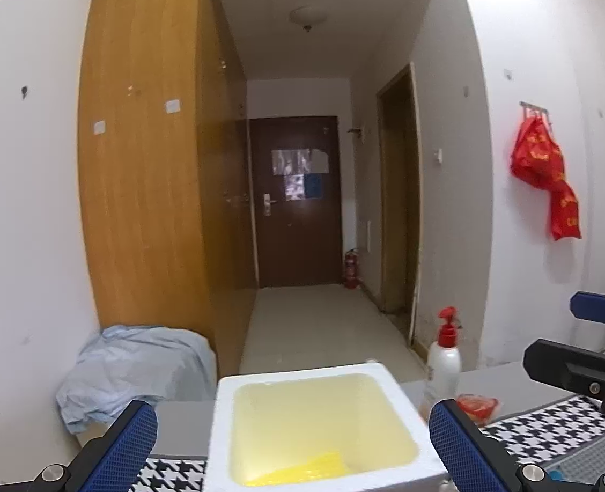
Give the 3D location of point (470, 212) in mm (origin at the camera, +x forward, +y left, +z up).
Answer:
(1504, -836, 198)

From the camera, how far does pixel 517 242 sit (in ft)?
4.356

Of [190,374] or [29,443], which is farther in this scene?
[190,374]

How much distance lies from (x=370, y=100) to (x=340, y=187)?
1176 millimetres

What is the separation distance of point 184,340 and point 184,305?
162mm

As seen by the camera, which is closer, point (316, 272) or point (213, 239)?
point (213, 239)

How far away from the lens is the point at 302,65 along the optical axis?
3273 millimetres

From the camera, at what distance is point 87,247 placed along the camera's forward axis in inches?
51.05

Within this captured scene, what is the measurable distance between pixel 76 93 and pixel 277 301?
2771 mm

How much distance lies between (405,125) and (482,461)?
115.48 inches

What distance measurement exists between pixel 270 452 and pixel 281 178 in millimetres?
3649

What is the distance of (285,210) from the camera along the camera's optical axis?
12.694 ft

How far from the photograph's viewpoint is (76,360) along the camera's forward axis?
43.23 inches

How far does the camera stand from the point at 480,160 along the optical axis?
1.372 meters

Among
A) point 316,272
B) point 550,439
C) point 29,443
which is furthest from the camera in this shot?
point 316,272

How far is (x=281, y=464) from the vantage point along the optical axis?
0.322m

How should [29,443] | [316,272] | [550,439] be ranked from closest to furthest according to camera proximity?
[550,439]
[29,443]
[316,272]

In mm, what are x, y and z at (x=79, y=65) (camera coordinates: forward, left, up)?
(1143, 1031, 933)

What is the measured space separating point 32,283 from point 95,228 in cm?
44.3

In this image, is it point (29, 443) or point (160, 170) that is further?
point (160, 170)

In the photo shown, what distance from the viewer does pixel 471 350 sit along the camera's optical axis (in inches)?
57.97

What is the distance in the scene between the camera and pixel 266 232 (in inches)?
152.89

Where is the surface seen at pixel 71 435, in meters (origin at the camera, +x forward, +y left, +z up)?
(0.911, 0.933, -0.708)
